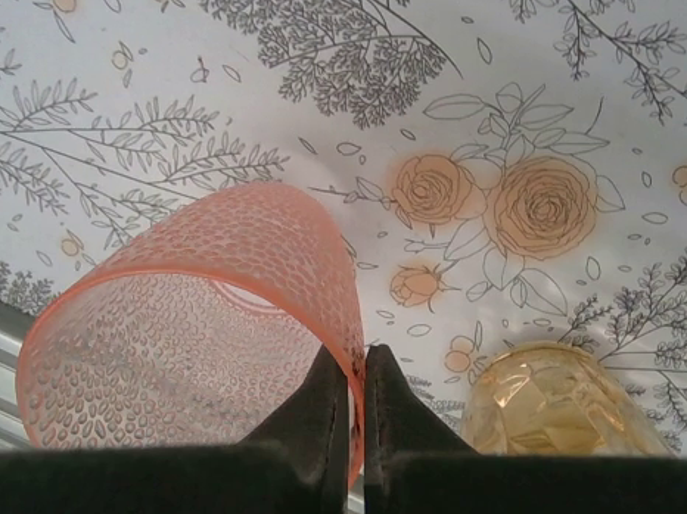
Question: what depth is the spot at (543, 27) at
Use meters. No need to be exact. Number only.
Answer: 0.19

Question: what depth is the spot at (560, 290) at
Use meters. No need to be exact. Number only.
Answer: 0.22

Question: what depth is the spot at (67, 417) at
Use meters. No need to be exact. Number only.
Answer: 0.13

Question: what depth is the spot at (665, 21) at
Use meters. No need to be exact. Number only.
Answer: 0.18

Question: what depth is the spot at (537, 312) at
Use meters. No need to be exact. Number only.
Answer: 0.22

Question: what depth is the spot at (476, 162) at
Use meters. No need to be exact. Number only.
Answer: 0.21

